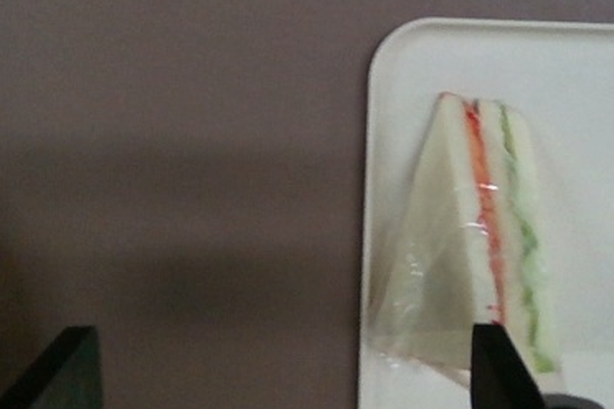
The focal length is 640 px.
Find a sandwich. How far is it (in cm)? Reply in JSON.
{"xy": [477, 231], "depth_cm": 30.6}
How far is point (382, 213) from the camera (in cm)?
35.7
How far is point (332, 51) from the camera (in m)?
0.353
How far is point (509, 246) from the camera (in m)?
0.307
